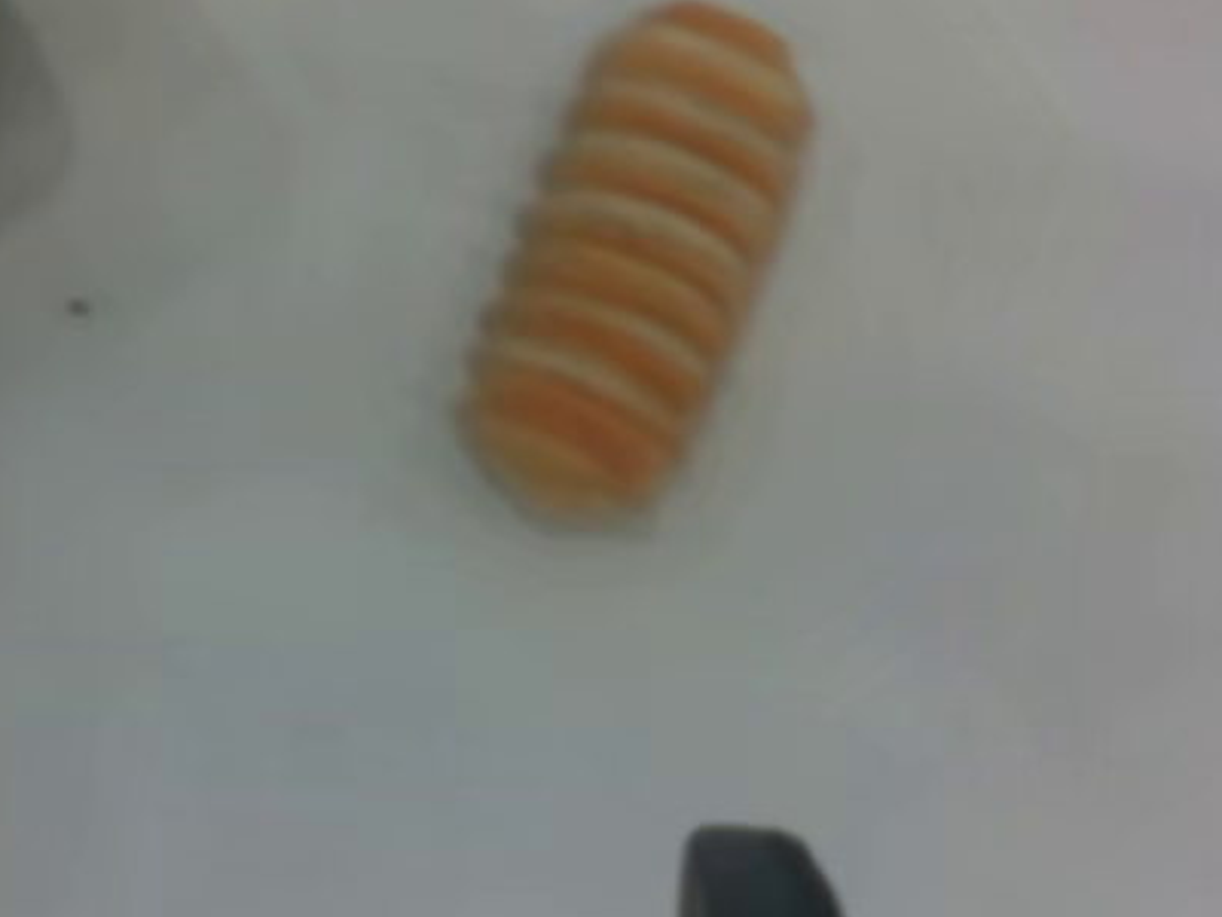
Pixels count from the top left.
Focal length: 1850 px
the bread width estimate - 63mm
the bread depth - 464mm
